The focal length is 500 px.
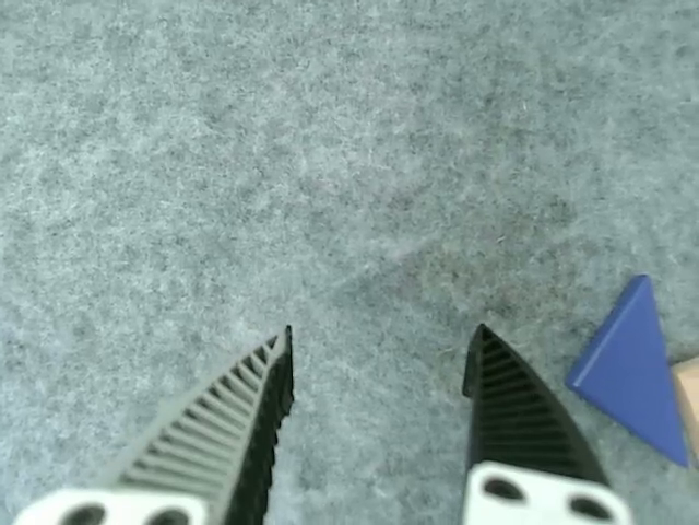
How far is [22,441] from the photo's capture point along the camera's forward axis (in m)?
0.15

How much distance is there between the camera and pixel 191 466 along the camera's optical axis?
82mm

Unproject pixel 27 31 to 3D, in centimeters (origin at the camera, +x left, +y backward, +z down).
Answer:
(9.3, -14.8, -6.8)

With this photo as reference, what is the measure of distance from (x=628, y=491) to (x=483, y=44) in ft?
0.49

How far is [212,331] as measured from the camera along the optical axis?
0.504 feet

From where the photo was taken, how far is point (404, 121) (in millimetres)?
152

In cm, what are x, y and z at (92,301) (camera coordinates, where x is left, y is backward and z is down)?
(7.6, -15.3, 1.3)

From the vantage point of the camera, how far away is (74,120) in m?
0.15

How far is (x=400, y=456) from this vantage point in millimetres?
158

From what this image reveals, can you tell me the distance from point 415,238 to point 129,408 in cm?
10.3

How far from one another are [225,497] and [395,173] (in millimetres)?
105

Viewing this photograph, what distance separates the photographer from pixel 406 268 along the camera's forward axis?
154 mm

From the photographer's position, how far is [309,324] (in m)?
0.15

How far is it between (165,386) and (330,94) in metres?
0.10

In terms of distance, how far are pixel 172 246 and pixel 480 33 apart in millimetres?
114

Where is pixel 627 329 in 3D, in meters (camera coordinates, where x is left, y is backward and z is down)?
(-0.088, -0.152, 0.022)

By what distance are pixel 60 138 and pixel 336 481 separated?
136mm

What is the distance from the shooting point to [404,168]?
0.15 m
